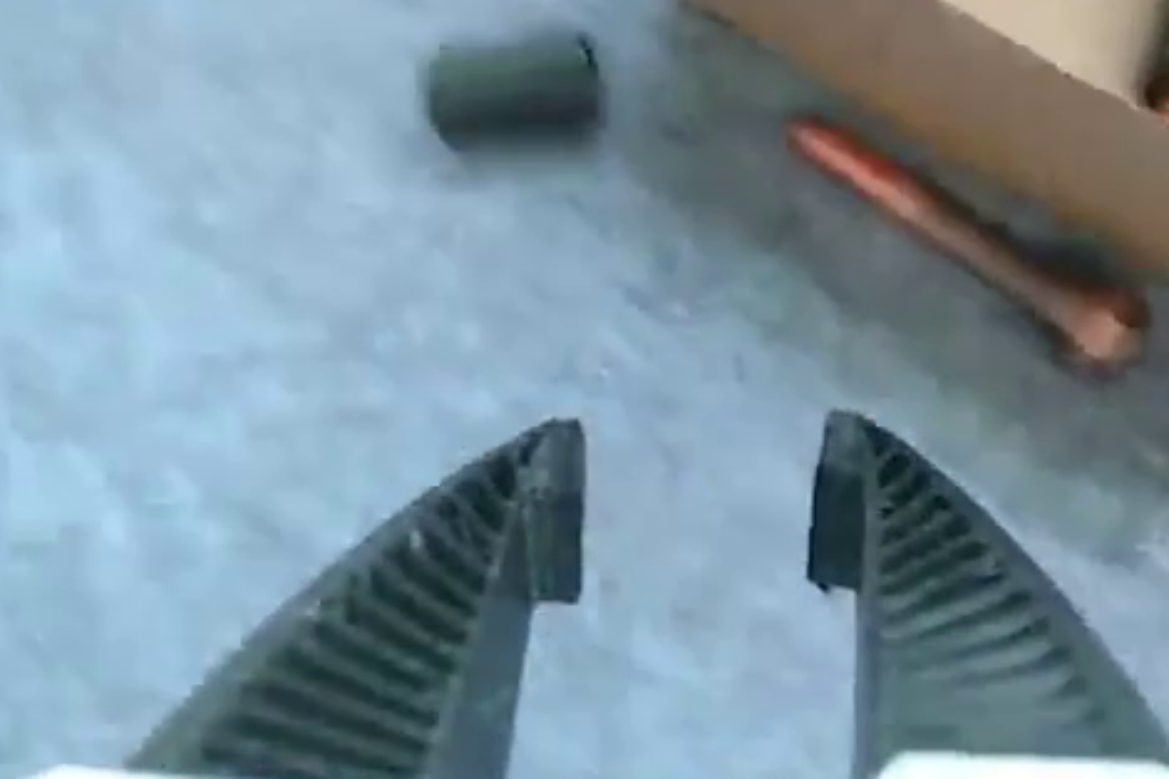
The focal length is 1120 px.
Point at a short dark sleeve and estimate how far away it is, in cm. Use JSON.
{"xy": [515, 88], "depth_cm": 23.4}
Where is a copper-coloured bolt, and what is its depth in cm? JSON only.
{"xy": [966, 246], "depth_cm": 21.4}
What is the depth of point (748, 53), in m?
0.246
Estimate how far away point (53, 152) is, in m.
0.264
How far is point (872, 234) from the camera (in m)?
0.229
